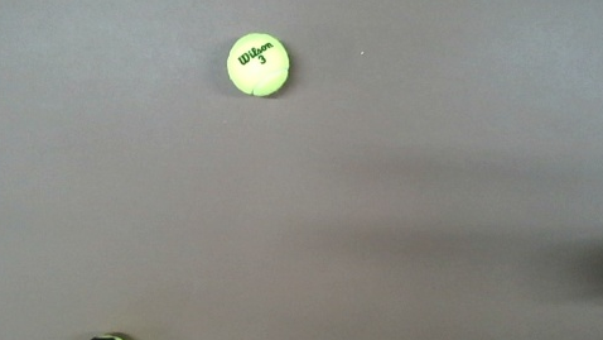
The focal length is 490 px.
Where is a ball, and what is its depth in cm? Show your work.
Pixel: (259, 58)
Opposite edges: (227, 64), (289, 64)
Size in the image = 289 - 227 = 62 px
Real size: about 6.8 cm
Distance from the camera = focal length * real size / size in the image = 490 * 6.8 / 62 = 53.7 cm
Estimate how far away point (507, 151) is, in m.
0.602
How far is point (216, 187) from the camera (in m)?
0.613
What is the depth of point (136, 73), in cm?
58.8
